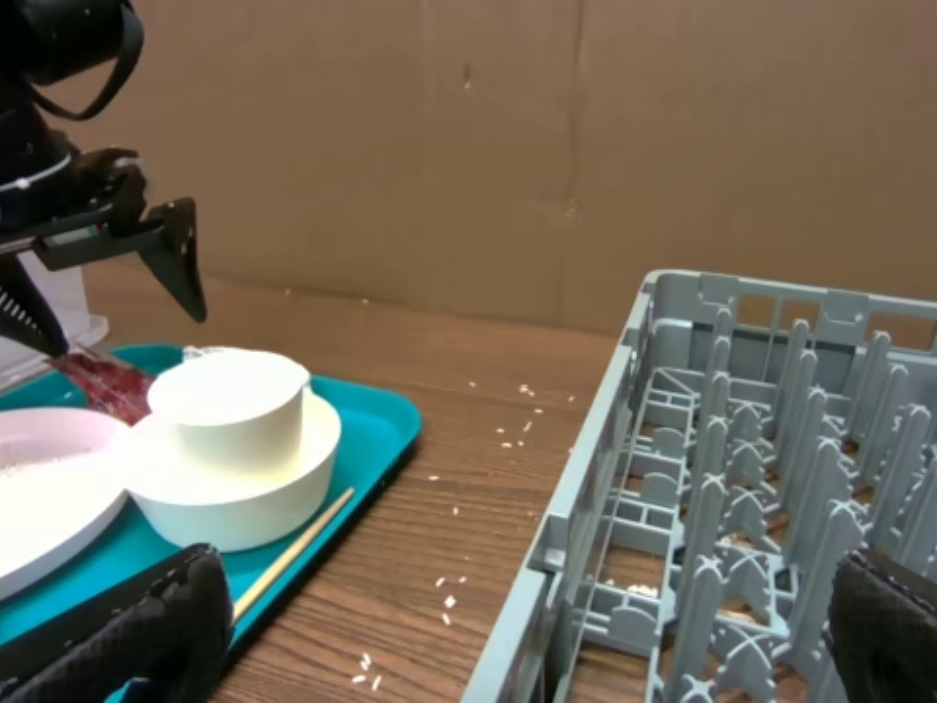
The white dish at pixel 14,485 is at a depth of thirty-eight centimetres.
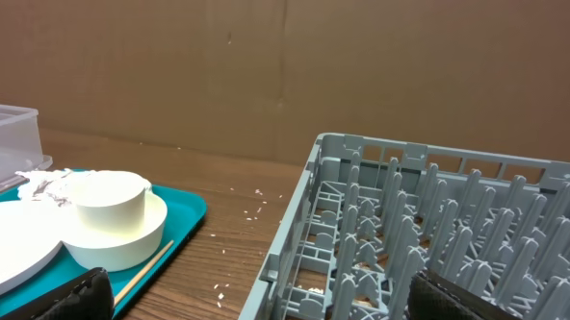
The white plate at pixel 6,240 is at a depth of thirty-eight centimetres.
